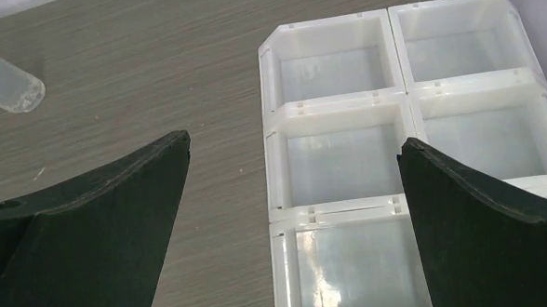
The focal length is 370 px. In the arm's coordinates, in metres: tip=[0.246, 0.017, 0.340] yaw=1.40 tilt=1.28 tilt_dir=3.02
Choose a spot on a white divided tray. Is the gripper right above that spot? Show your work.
White divided tray: pixel (451, 39)
Going straight down, the gripper lands at: (335, 211)
Error right in the image ~ 0.167 m
Error up in the image ~ 0.241 m
Image right, in the arm's axes = (cos(yaw), sin(yaw)) = (cos(1.40), sin(1.40)) = (0.170, 0.985)
Image up, in the arm's axes = (-sin(yaw), cos(yaw)) = (-0.985, 0.170)
Move = error right * image right + error up * image up = 0.167 * (0.170, 0.985) + 0.241 * (-0.985, 0.170) = (-0.209, 0.205) m
New position = tip + move = (0.246, 0.017) + (-0.209, 0.205) = (0.037, 0.222) m
Length of the move = sqrt((-0.209)**2 + 0.205**2) = 0.293 m
Lined up (within 0.02 m)? 0.293 >= 0.02, so no
